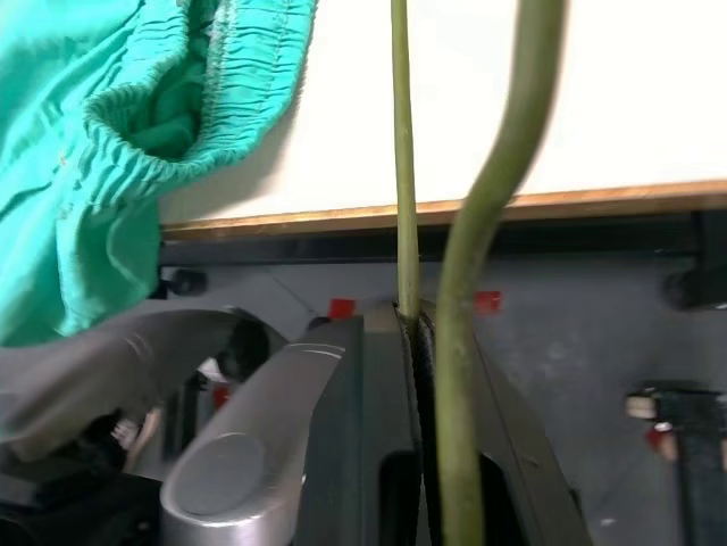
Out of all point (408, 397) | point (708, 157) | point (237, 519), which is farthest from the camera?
point (237, 519)

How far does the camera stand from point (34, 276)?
18.0cm

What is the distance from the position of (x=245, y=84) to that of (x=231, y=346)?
490 millimetres

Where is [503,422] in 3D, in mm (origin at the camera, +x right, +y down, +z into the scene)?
(21, 22, 65)

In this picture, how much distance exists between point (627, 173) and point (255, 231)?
0.127 meters

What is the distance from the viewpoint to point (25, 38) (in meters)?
0.178

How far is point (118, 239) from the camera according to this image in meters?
0.160

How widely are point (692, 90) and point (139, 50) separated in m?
0.175

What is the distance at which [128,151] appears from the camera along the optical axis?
5.08 inches

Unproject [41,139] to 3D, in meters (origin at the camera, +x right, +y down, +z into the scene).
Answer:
(-0.132, -0.055, 0.184)

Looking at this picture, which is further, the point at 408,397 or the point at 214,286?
the point at 214,286

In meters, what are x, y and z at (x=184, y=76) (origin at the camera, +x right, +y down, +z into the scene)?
(-0.062, -0.070, 0.159)

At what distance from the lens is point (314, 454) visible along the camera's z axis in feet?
0.202

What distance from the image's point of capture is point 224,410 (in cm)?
29.4

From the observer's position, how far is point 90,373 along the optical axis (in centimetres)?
40.3

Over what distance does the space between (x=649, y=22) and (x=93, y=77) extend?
0.189m

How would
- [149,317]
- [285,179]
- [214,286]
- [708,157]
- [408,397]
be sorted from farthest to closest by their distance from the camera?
1. [214,286]
2. [149,317]
3. [285,179]
4. [708,157]
5. [408,397]

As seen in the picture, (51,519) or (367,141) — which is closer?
(367,141)

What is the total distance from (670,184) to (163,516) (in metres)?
0.282

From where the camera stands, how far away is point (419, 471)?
0.061m

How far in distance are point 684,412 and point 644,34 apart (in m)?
0.709

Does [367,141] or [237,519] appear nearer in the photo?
[367,141]

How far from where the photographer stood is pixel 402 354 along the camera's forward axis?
0.073 m
